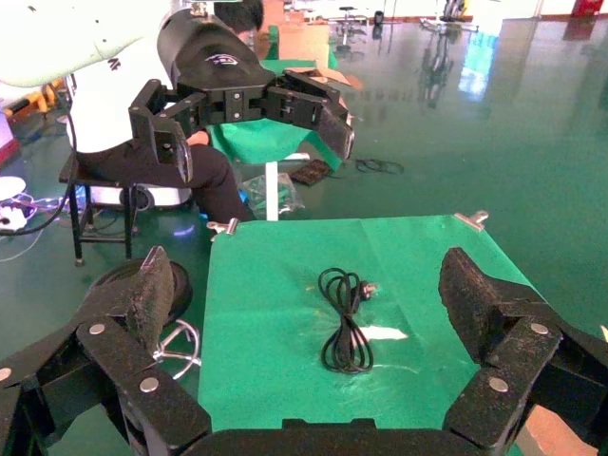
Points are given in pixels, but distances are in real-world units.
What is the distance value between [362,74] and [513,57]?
6.664 feet

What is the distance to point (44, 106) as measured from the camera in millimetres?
3507

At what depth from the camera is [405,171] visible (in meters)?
2.781

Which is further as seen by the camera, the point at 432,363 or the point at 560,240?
the point at 560,240

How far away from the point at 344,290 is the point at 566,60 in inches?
225.91

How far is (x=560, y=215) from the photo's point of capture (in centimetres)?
238.2

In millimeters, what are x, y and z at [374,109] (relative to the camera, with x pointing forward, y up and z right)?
(3769, 1059, 626)

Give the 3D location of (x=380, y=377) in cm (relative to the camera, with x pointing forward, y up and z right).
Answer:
(60.3, -21.6, 10.9)

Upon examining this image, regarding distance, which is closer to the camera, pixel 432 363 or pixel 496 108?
pixel 432 363

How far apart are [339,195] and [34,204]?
1.770 metres

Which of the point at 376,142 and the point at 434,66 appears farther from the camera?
the point at 434,66

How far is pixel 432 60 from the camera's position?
502.9 cm

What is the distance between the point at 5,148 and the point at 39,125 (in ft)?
2.330

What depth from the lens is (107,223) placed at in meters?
2.141

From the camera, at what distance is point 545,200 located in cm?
249.8

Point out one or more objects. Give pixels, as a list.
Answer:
- power cord (345,318)

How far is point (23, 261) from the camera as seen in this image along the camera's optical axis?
6.299ft

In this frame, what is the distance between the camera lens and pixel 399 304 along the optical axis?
2.404 feet
